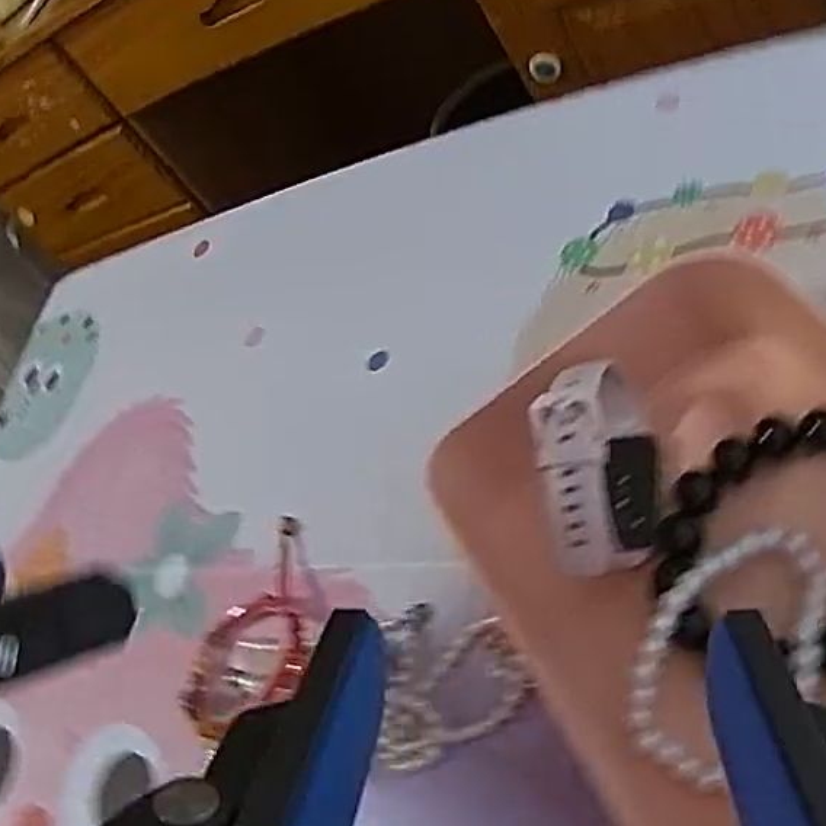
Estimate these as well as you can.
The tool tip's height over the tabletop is 14 centimeters.
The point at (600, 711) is 2 centimeters above the tabletop.
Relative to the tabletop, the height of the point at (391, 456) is 0 centimeters.
